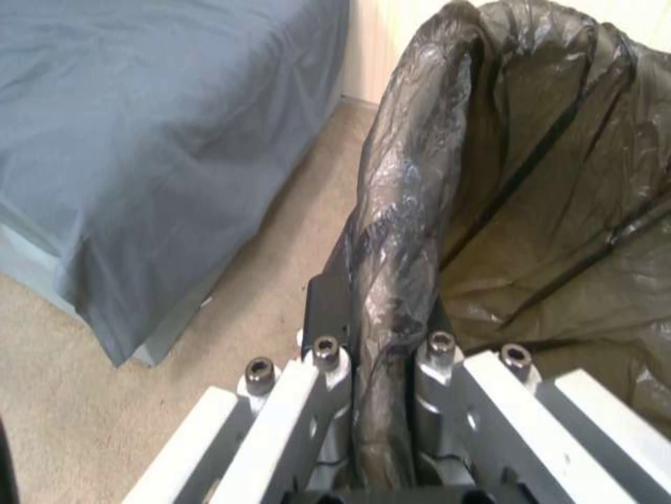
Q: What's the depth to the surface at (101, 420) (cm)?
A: approx. 49.5 cm
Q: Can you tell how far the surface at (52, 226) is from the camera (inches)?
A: approx. 12.4 in
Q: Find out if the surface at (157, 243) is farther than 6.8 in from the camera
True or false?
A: true
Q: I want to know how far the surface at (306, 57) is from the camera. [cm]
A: approx. 63.9 cm
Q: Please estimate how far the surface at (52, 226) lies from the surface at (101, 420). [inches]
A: approx. 10.9 in
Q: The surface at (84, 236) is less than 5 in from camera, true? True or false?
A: false
